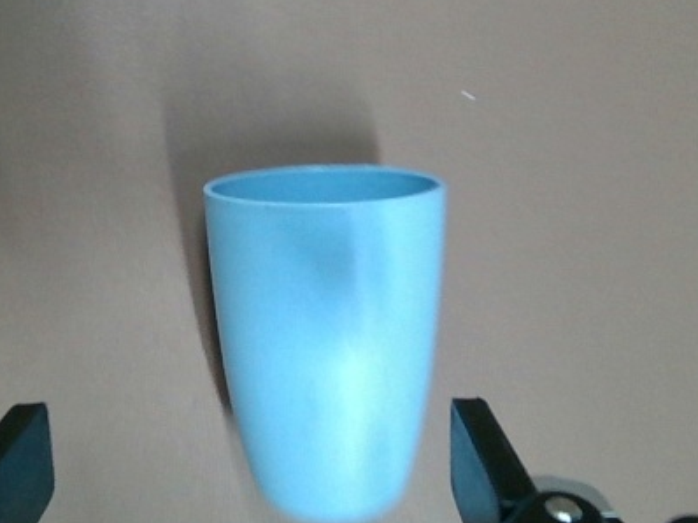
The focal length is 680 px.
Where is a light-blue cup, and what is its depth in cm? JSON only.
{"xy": [325, 251], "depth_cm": 22.3}
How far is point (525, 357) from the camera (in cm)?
28.0
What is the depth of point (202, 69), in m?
0.25
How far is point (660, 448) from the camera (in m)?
0.29
